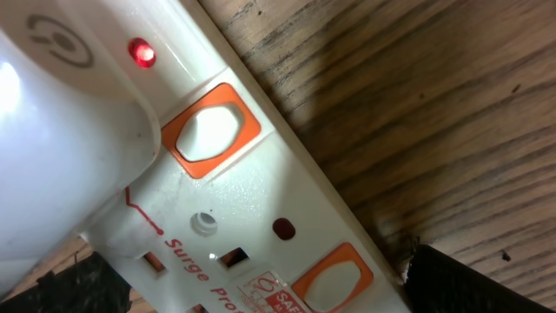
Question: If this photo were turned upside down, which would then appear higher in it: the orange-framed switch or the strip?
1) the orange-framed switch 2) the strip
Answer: 2

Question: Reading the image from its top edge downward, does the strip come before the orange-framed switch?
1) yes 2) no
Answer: 2

